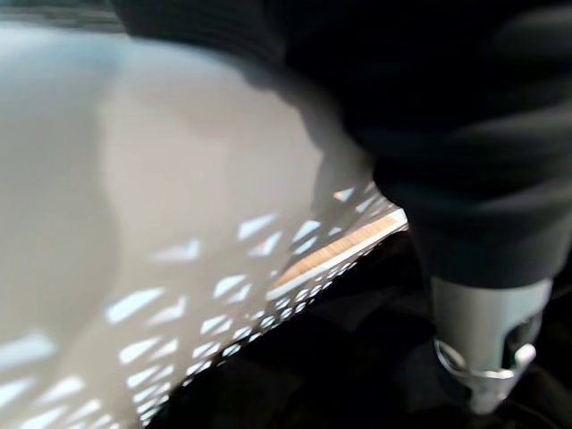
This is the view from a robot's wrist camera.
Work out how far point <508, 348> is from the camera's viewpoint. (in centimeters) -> 8.6 cm.
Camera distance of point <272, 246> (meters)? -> 0.079 m.
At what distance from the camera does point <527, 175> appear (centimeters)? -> 5.1 cm.
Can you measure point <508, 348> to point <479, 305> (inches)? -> 1.0 in.
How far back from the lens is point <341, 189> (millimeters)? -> 75 mm.
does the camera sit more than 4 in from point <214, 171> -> No.
